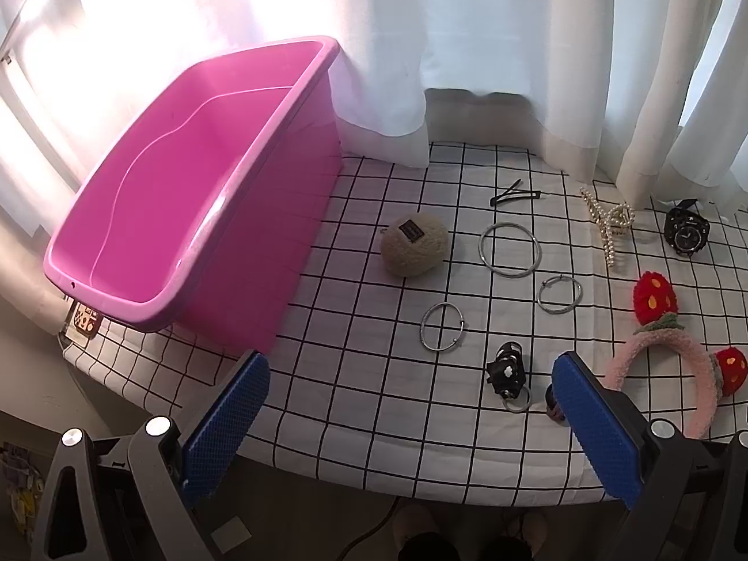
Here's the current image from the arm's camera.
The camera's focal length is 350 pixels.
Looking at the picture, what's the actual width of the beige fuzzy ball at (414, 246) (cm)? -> 7.6 cm wide.
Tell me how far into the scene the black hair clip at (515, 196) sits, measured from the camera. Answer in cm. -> 43.2 cm from the camera.
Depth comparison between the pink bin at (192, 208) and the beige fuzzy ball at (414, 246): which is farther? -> That would be the pink bin.
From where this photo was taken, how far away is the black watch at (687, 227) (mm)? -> Depth: 343 mm.
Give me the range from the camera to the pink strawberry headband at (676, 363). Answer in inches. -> Approximately 11.9 in.
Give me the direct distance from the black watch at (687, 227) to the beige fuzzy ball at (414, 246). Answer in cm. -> About 34.4 cm.
